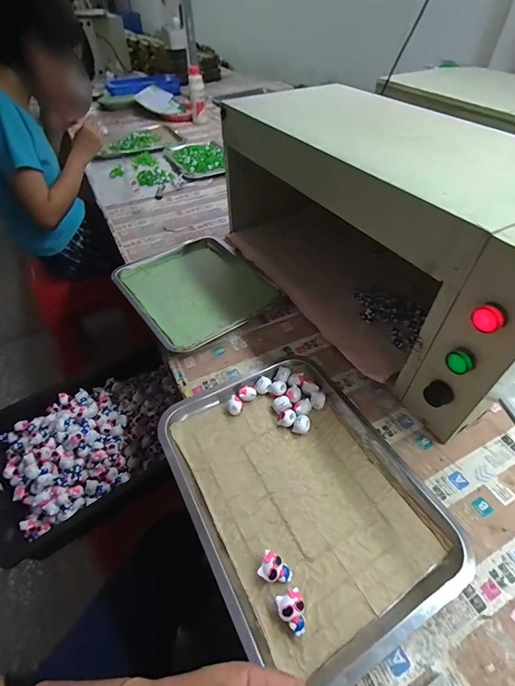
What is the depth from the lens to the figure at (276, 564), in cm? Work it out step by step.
Opposite edges: (256, 572), (291, 572)
Actual span across the line of sight ≈ 3.7 cm
Apparent span = 291 − 256 = 35 px
Focal length ≈ 340 px
Depth = focal length × actual span / apparent span = 340 × 3.7 / 35 = 35.9 cm
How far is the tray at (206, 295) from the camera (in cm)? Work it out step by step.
Opposite edges: (146, 324), (254, 266)
Actual span across the line of sight ≈ 25.1 cm
Apparent span = √((254 − 146)² + (324 − 266)²) = 123 px
Depth = focal length × actual span / apparent span = 340 × 25.1 / 123 = 69.4 cm
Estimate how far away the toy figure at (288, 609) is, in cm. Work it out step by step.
Opposite edges: (288, 589), (300, 636)
Actual span across the line of sight ≈ 4.8 cm
Apparent span = √((300 − 288)² + (636 − 589)²) = 49 px
Depth = focal length × actual span / apparent span = 340 × 4.8 / 49 = 33.3 cm
